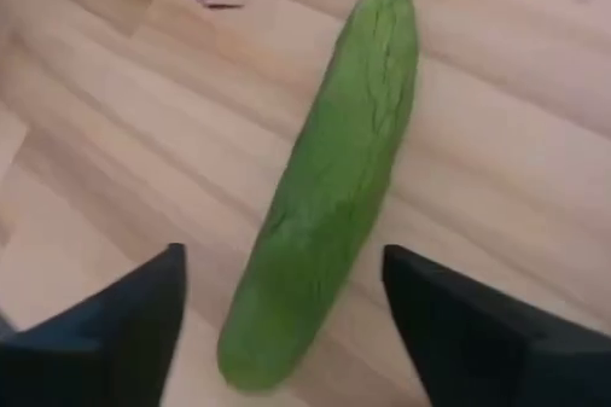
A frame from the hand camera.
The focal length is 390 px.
how far ahead along the gripper direction is the cucumber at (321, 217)
approximately 1.6 centimeters
How far vertically does the cucumber sit from the gripper's forward line, in the gripper's own frame?
up 0.6 centimeters
lateral offset of the cucumber from the gripper fingers?
right 1.1 centimeters
